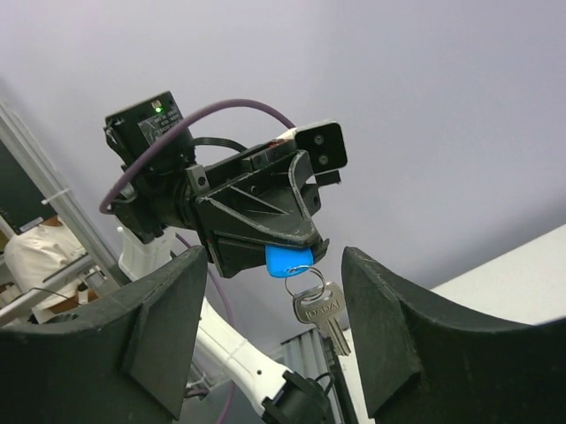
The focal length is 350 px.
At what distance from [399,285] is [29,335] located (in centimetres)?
8.5

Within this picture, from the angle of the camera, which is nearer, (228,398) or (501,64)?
(501,64)

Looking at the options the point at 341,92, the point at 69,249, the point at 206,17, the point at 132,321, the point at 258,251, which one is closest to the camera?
the point at 132,321

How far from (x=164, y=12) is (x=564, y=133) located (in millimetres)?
808

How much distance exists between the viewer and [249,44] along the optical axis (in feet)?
2.001

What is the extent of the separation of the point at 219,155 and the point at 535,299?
609mm

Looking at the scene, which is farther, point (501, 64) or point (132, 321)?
point (501, 64)

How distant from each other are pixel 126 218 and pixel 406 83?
1.826ft

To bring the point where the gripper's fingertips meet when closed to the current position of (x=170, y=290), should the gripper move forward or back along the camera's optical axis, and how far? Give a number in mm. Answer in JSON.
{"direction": "back", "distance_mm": 50}

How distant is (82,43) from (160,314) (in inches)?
26.33

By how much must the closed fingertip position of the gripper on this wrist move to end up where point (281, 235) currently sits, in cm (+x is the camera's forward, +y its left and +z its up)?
(2.8, -0.3, 0.6)

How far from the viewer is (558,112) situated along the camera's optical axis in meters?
0.690

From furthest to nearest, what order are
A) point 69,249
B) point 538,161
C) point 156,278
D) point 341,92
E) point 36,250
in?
1. point 69,249
2. point 36,250
3. point 538,161
4. point 341,92
5. point 156,278

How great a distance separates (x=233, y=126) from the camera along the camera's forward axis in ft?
2.133

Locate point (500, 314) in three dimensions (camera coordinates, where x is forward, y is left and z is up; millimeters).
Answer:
(603, -383, -183)

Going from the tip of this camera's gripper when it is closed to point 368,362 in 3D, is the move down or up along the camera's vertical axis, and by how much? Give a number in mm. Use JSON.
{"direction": "down", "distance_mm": 29}

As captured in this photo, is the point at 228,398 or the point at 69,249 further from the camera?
the point at 69,249

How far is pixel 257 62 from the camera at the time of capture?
0.620 meters

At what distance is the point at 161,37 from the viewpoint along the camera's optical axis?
59.7 cm

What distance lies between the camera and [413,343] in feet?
0.243

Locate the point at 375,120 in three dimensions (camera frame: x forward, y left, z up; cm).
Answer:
(67.0, -18.2, 17.4)

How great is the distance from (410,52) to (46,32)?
2.101 feet

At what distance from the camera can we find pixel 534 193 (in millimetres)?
741

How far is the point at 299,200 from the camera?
0.683 ft

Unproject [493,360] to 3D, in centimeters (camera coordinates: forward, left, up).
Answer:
(4.9, -3.0, -2.1)

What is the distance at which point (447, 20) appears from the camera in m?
0.624

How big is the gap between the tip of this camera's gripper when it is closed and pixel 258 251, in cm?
4.6
